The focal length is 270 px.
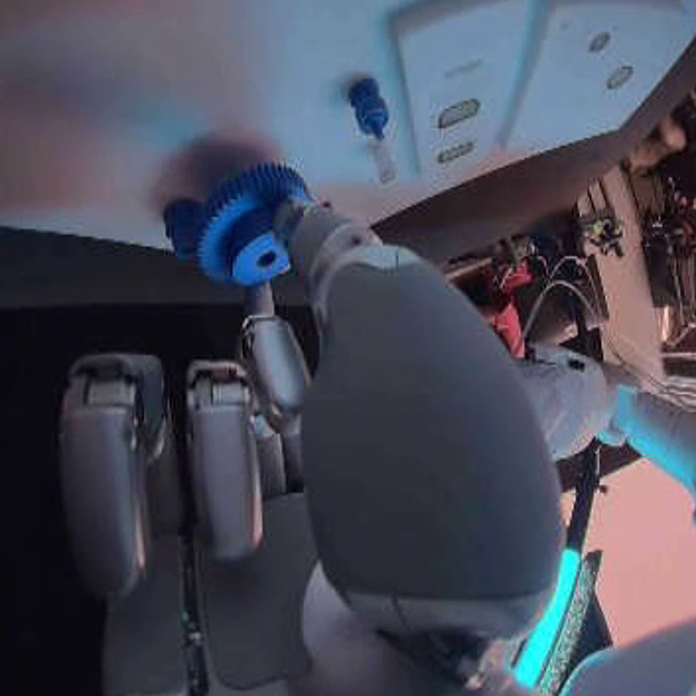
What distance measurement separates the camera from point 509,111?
118 millimetres

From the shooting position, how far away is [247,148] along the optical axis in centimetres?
10.3

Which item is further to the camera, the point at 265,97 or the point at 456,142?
the point at 456,142

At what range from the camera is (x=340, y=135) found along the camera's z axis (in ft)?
0.387

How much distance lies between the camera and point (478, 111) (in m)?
0.113

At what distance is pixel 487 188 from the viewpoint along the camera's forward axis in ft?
0.769

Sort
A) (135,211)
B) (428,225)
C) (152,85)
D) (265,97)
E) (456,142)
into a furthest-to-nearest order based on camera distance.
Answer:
1. (428,225)
2. (456,142)
3. (135,211)
4. (265,97)
5. (152,85)

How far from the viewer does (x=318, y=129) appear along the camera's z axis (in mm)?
109

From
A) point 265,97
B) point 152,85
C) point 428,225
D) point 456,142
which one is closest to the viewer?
point 152,85

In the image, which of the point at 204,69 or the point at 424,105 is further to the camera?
the point at 424,105

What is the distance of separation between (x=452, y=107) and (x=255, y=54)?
0.314ft

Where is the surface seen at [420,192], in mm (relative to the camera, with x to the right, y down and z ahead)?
(63, -105, 207)

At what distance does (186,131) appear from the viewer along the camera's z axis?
0.078 meters

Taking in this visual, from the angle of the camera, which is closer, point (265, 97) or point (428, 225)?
point (265, 97)

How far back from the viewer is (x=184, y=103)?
2.61 inches

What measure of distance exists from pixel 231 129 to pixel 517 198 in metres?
0.338

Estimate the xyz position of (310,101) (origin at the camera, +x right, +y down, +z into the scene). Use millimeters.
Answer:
(-14, -82, 91)

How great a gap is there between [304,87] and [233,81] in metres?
0.028

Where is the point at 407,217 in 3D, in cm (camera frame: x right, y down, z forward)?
(6.2, -10.6, 25.7)

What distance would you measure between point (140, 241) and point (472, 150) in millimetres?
222

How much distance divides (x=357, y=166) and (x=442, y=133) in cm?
5.4

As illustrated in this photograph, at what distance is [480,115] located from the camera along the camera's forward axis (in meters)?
0.116

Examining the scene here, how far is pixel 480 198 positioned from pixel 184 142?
28.3 centimetres
